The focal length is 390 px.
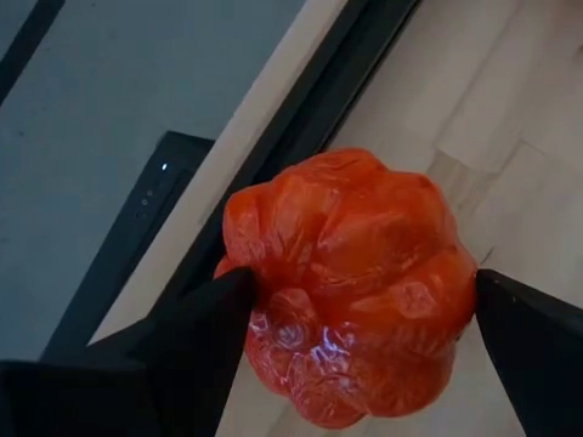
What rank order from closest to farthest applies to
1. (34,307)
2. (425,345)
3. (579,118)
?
(425,345), (579,118), (34,307)

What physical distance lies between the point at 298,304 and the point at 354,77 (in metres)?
0.078

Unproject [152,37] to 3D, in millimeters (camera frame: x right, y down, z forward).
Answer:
(-51, -67, 152)

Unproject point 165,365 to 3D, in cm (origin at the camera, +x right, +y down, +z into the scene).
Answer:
(-2.0, 2.3, 6.4)

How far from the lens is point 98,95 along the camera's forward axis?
158 millimetres

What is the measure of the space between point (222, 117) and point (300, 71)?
0.035 meters

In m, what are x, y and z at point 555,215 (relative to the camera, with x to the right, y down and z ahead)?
(0.091, -0.001, 0.126)

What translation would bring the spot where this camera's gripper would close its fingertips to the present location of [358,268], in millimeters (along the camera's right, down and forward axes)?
(-6, -8, -16)

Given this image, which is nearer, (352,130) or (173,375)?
(173,375)

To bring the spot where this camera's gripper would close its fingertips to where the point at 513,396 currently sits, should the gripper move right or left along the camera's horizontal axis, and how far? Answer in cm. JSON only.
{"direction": "right", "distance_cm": 2.8}

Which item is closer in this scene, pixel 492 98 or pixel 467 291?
pixel 467 291

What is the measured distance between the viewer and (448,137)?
0.133m

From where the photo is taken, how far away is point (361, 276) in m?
0.092

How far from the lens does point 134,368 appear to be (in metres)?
0.059

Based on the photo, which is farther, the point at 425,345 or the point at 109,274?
the point at 109,274

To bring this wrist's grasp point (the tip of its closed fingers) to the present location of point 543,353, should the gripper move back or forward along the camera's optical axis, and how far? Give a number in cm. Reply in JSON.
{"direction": "back", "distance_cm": 3.6}

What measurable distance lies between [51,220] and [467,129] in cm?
16.3

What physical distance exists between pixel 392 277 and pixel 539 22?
0.109 meters

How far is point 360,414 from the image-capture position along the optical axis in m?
0.098

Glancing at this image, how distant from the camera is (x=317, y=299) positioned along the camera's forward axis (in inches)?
3.79

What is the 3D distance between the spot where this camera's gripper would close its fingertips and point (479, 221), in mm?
53

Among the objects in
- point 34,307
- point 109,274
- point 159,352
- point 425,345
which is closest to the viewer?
point 159,352

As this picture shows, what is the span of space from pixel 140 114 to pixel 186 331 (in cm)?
10.7

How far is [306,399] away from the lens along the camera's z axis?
0.099 meters

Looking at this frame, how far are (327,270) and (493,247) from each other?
0.071 metres

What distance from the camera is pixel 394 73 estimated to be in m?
0.136

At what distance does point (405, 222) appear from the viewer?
9.1cm
